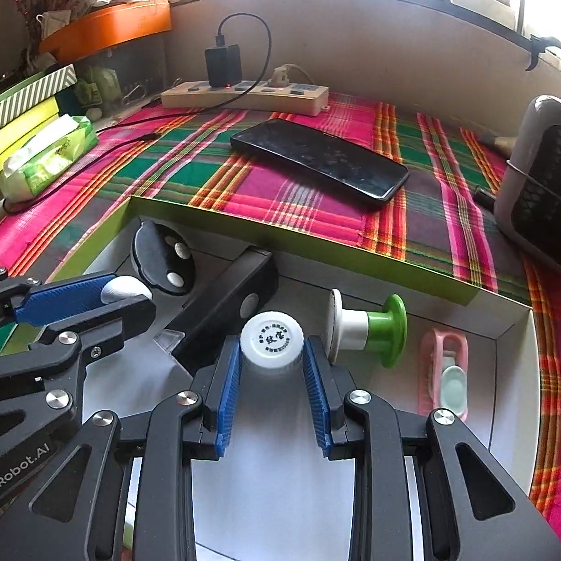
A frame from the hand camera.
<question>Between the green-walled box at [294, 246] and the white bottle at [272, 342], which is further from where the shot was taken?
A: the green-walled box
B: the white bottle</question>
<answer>A: the green-walled box</answer>
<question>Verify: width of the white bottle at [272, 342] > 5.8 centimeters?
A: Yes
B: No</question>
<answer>B: No</answer>
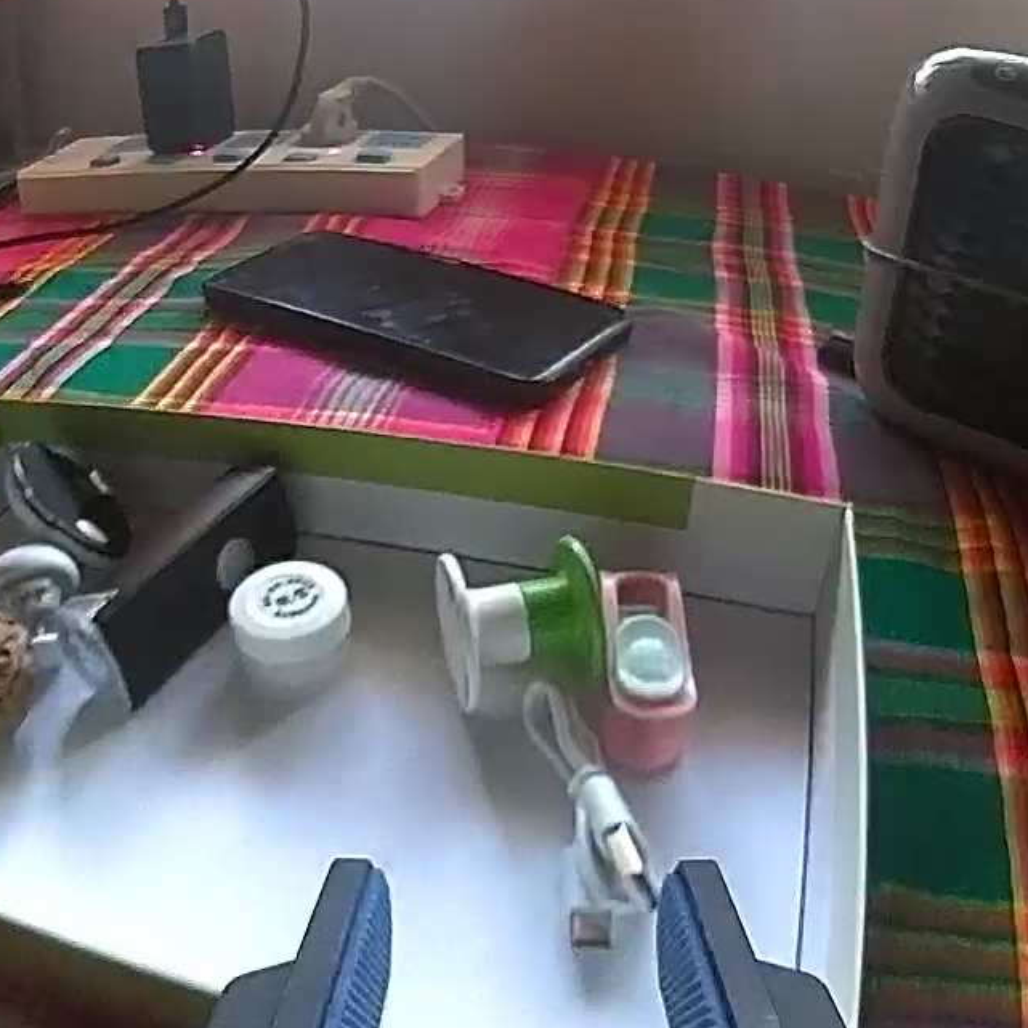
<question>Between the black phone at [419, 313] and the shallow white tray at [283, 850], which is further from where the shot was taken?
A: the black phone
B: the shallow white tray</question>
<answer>A: the black phone</answer>
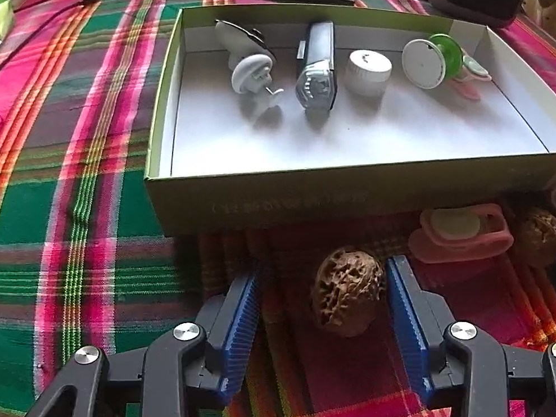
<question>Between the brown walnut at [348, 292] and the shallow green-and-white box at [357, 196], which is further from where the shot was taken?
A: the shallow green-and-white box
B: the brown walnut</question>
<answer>A: the shallow green-and-white box</answer>
